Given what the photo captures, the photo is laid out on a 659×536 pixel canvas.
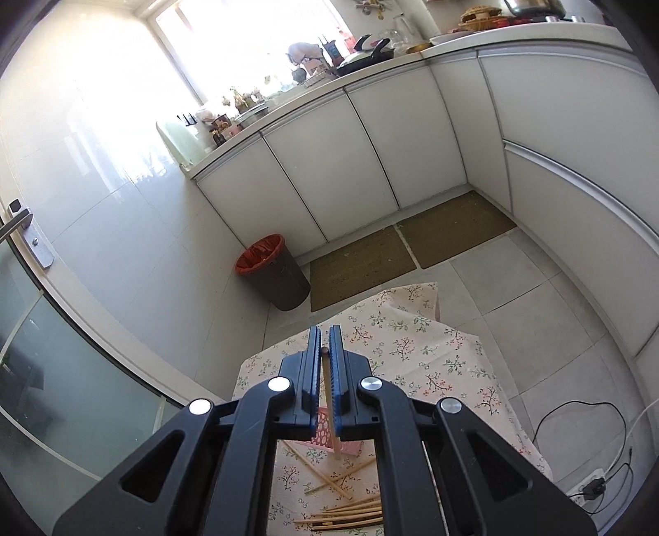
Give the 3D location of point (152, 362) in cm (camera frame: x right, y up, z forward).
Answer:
(-39.8, -20.7, 45.9)

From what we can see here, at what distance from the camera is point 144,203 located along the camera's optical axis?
0.719 meters

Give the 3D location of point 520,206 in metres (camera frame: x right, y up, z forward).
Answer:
(0.719, 0.244, 0.710)

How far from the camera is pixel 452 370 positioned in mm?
406

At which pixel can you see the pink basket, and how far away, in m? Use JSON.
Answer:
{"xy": [323, 437], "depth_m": 0.362}

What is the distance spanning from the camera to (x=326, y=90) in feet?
2.739

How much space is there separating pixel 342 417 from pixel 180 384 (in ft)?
2.010

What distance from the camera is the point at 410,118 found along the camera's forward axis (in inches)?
36.06

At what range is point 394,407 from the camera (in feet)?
0.219

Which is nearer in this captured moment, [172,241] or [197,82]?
[172,241]

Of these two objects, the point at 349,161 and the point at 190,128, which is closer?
the point at 349,161

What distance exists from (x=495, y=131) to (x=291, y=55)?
3.374 feet

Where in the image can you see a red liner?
(259,255)

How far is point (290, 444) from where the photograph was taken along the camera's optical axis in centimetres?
44.1

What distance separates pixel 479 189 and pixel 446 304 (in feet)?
2.182

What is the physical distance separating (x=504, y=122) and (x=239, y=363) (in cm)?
128.2

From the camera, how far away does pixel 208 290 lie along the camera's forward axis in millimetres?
918

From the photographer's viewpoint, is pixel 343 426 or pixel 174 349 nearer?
pixel 343 426

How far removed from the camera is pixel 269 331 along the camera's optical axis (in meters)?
1.168

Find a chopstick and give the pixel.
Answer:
(330,396)

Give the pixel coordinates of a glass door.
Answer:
(49, 371)
